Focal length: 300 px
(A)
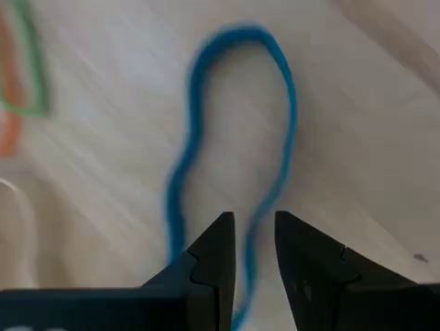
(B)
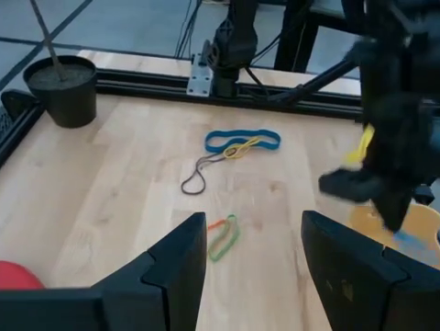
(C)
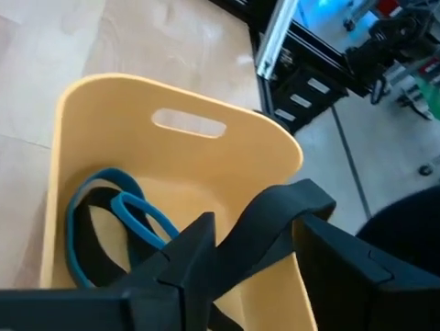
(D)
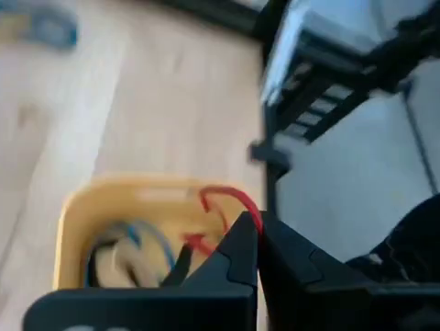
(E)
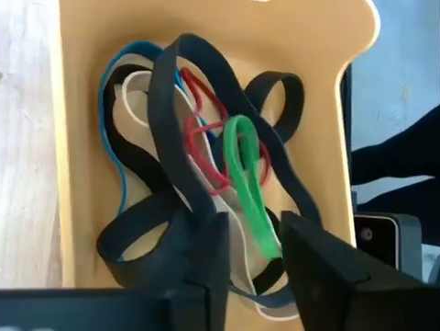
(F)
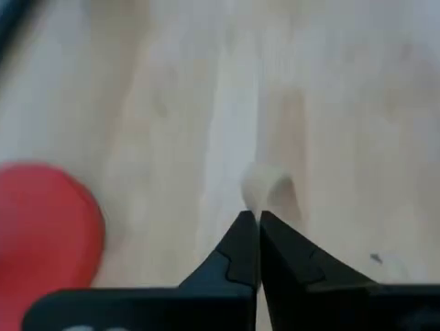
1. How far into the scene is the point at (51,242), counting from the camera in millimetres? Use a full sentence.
The point at (51,242) lies at roughly 212 mm from the camera.
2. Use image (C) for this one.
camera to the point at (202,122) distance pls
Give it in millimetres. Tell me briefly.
The point at (202,122) is at a depth of 275 mm.
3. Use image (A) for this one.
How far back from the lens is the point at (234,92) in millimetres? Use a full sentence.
As far as I can tell, the point at (234,92) is 123 mm from the camera.
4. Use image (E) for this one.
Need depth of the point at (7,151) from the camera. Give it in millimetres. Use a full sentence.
In camera coordinates, the point at (7,151) has a depth of 143 mm.
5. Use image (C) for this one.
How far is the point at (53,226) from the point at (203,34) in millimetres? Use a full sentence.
The Euclidean distance from the point at (53,226) to the point at (203,34) measures 321 mm.
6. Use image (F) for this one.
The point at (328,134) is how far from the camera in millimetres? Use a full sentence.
The point at (328,134) appears at a camera distance of 268 mm.
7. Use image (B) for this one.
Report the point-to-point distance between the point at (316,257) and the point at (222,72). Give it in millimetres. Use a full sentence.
From the point at (316,257) to the point at (222,72) it is 583 mm.
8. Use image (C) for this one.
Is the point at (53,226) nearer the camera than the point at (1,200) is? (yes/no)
Yes.
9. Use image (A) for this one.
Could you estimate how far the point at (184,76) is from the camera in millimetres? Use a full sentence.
Measured from the camera, the point at (184,76) is 127 mm away.
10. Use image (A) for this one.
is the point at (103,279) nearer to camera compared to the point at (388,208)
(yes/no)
No.
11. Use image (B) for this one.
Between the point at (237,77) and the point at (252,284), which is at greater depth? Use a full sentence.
Of the point at (237,77) and the point at (252,284), the camera is farther from the point at (237,77).
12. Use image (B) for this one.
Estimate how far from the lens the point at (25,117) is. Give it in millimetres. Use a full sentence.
From the lens, the point at (25,117) is about 561 mm away.
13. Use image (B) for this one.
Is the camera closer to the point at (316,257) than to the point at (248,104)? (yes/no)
Yes.
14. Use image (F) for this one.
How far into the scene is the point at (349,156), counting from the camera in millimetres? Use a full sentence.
Seen from the camera, the point at (349,156) lies at a depth of 257 mm.
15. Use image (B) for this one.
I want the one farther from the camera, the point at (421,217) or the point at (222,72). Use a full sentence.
Between the point at (421,217) and the point at (222,72), the more distant from the lens is the point at (222,72).
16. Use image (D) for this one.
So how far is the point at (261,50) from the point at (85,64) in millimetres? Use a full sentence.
distance from the point at (261,50) to the point at (85,64) is roughly 261 mm
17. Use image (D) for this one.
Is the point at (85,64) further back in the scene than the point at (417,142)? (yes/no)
No.
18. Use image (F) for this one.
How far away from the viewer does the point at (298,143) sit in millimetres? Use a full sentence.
Seen from the camera, the point at (298,143) lies at a depth of 265 mm.
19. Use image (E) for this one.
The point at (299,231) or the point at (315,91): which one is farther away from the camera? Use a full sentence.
From the camera's viewpoint, the farther of the point at (299,231) and the point at (315,91) is the point at (315,91).
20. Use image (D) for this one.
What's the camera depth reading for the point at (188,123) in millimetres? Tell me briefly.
The point at (188,123) sits 352 mm from the camera.
